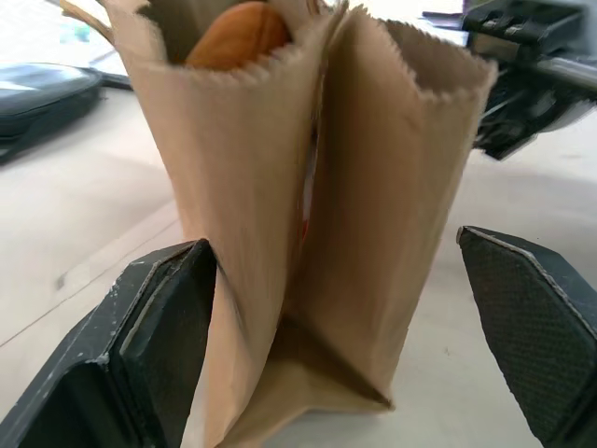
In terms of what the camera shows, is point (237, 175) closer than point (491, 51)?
Yes

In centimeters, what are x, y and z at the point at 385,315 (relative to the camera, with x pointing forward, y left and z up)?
(10.5, -2.5, -2.6)

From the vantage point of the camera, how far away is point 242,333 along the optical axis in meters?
0.099

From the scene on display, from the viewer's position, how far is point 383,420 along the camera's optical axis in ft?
0.465

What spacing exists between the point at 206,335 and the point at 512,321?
0.215ft

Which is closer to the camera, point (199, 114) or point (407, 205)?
point (199, 114)

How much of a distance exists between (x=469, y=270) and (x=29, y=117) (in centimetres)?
43.5

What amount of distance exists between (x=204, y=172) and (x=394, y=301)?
0.201ft

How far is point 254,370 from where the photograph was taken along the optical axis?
0.371 ft

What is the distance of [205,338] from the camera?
8.4 centimetres

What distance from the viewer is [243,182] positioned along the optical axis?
0.074m

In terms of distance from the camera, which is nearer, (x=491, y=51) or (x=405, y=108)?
(x=405, y=108)

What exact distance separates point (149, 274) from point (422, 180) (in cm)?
5.7

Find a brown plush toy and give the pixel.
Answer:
(244, 32)

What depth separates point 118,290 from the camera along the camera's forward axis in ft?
0.218

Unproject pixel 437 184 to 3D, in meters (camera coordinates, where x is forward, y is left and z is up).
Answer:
(0.076, -0.028, 0.008)

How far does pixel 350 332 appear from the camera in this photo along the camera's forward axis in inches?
4.77

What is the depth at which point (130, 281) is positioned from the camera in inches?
2.70
